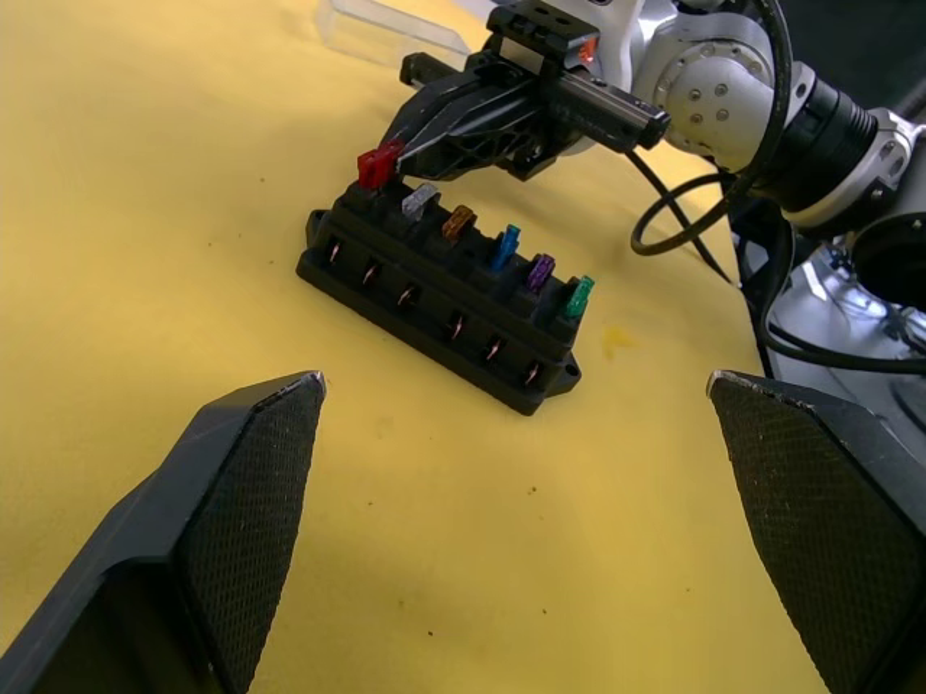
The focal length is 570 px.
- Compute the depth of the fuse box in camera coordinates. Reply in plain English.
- The camera sees the fuse box at a depth of 187 millimeters.
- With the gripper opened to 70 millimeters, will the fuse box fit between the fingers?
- Yes.
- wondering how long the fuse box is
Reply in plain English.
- At full length, the fuse box measures close to 92 millimeters.
